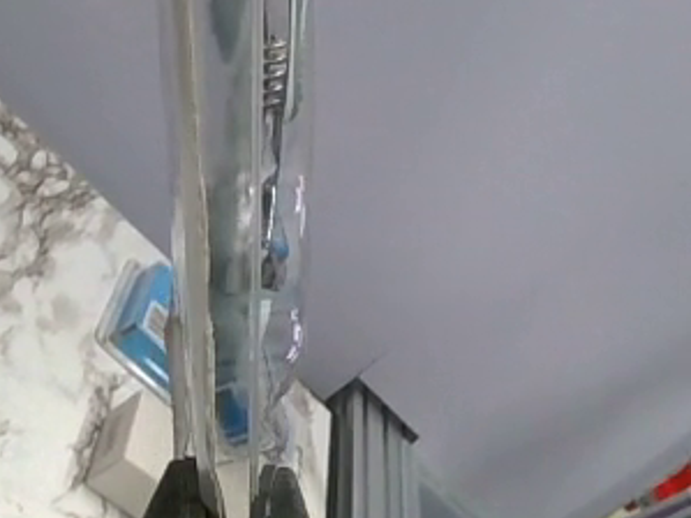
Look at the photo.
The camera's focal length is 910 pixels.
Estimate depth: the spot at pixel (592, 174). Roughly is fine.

Maybe 29 in.

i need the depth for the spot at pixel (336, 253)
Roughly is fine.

Around 30 in.

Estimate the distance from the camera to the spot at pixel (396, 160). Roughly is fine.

Depth: 29 in.

